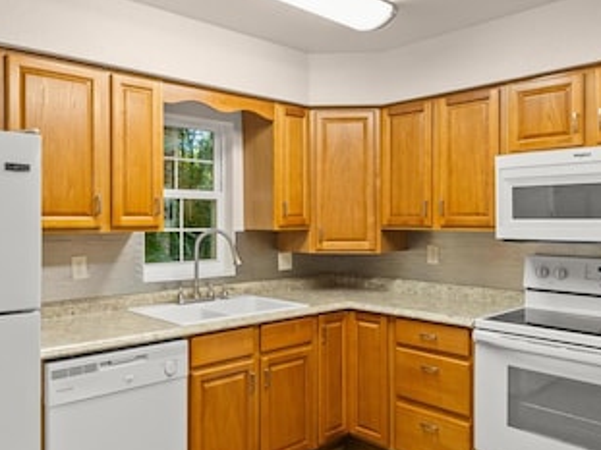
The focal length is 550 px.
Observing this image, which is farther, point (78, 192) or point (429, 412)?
point (429, 412)

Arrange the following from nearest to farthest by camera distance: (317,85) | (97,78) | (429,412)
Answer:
(97,78), (429,412), (317,85)

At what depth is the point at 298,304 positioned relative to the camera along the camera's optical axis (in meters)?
3.08

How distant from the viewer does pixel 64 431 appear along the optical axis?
1988mm

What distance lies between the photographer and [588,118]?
8.66 ft

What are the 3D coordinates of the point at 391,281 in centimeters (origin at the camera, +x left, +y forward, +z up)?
(-58, 371, -37)

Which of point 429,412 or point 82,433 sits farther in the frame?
point 429,412

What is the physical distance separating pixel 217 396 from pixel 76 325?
71 cm

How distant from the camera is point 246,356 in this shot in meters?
2.65

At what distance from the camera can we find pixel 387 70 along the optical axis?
3361mm

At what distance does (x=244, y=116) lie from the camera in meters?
3.38

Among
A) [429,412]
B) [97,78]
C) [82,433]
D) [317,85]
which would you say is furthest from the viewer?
[317,85]

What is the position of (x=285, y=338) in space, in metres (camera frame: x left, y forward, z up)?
(0.09, 2.84, -0.58)

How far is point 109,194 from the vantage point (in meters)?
2.46

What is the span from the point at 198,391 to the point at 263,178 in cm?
133

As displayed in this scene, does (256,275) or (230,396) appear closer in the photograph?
(230,396)

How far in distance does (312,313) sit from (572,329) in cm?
120

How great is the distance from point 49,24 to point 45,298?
1.23m

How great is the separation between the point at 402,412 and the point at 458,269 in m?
0.93

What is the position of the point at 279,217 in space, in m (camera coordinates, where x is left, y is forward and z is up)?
(0.14, 3.24, 0.05)

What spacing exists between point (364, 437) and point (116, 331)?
158cm

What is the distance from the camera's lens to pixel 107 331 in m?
2.29

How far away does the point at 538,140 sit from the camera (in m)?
2.80
